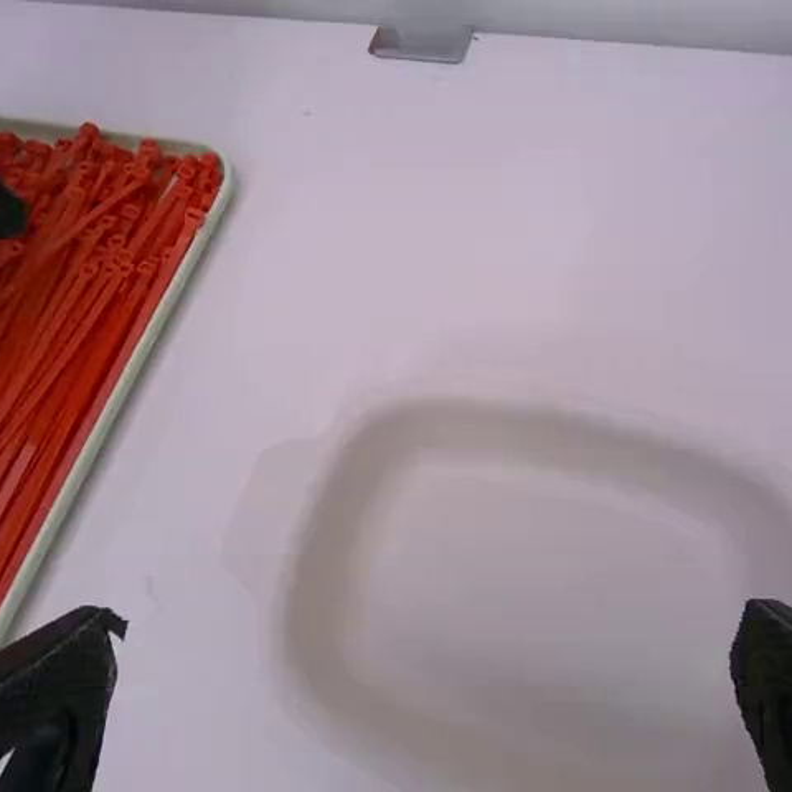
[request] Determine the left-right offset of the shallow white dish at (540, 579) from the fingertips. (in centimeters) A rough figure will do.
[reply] 5 centimeters to the right
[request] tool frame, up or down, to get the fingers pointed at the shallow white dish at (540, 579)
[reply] down
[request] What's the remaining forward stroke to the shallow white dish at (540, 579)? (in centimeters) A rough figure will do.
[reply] 13 centimeters
